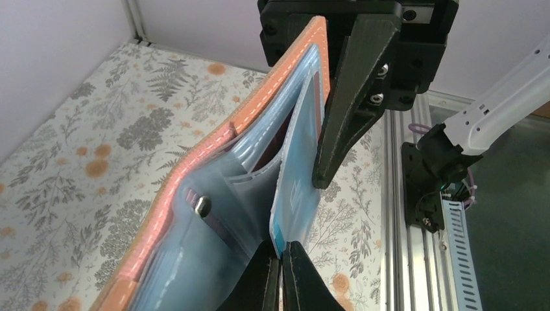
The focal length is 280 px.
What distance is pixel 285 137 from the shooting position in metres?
0.089

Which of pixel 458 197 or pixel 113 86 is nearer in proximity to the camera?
pixel 458 197

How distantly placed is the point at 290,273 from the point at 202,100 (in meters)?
0.629

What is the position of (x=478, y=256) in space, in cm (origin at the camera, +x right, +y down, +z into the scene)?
(36.5, 18.3, 49.9)

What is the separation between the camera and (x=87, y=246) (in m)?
0.443

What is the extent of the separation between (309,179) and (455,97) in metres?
0.804

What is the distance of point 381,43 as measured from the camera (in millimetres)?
124

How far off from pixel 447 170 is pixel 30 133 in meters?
0.789

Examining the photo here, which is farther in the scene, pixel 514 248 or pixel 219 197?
pixel 514 248

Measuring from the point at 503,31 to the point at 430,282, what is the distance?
0.561 meters

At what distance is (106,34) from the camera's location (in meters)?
0.689

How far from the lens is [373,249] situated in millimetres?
492

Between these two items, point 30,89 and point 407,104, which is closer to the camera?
point 407,104

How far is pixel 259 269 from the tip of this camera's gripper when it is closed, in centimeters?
2.6

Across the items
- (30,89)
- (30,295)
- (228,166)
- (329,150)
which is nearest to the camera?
(228,166)

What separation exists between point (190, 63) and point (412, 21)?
0.674 m

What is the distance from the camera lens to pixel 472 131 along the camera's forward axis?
42.2 cm

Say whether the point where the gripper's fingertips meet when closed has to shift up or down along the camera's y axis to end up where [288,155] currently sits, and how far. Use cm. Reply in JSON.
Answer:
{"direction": "up", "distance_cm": 3.4}

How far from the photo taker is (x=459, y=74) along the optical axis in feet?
2.325

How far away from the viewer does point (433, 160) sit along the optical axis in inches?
18.76

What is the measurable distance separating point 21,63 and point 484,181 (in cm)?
94.3

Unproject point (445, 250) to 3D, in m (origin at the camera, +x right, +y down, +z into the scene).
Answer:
(0.305, 0.172, 0.499)

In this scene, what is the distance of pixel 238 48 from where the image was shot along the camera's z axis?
2.559 ft

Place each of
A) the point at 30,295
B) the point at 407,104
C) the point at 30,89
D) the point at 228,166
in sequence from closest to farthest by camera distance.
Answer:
the point at 228,166 → the point at 407,104 → the point at 30,295 → the point at 30,89

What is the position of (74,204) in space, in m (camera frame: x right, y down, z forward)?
(-0.348, 0.086, 0.480)

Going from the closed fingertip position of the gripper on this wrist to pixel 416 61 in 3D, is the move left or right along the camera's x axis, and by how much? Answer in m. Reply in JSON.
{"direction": "right", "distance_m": 0.075}

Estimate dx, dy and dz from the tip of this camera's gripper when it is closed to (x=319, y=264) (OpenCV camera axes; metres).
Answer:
(0.070, 0.148, 0.372)
